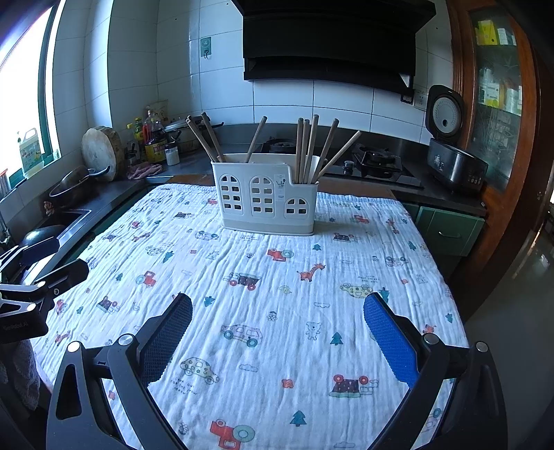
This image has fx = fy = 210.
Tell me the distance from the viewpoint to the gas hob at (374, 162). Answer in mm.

828

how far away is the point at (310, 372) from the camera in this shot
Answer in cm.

20

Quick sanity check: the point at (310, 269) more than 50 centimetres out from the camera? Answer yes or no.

No

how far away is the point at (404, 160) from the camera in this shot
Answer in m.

1.01

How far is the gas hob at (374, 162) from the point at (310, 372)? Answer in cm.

88

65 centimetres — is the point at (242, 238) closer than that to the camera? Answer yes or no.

Yes

